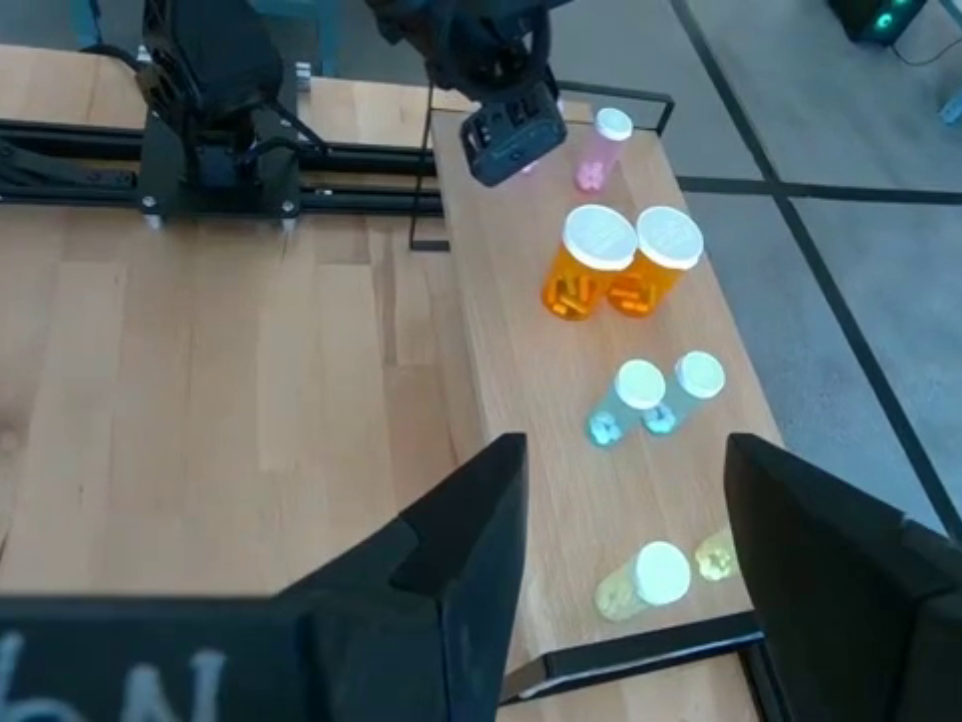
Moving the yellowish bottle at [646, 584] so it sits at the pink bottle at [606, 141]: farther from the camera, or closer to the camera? farther
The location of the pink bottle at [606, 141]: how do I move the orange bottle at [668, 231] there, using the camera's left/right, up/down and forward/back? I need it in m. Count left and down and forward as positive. [0.036, -0.075, 0.052]
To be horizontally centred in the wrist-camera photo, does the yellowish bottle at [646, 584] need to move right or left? left
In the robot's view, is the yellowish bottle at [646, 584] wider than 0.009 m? Yes.
